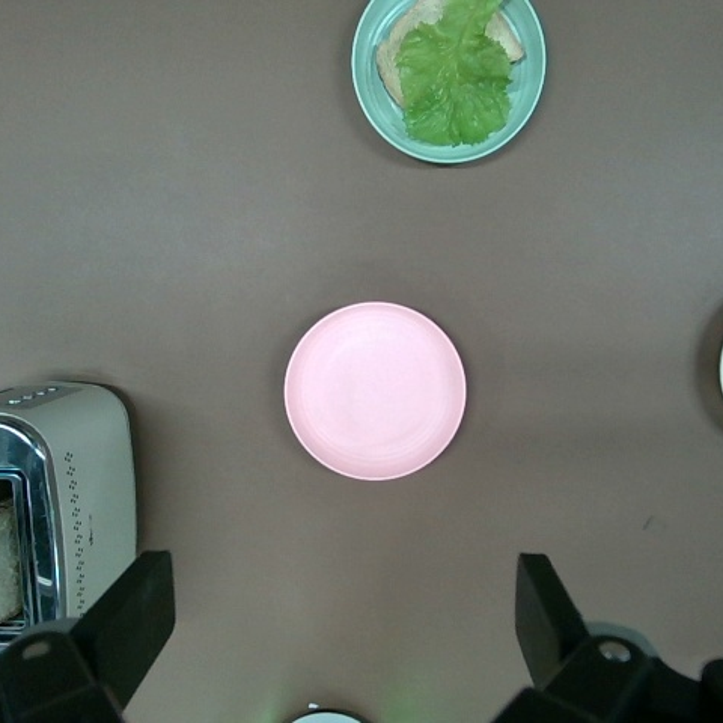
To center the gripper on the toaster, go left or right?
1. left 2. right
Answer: 1
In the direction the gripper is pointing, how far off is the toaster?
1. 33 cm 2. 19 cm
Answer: 1
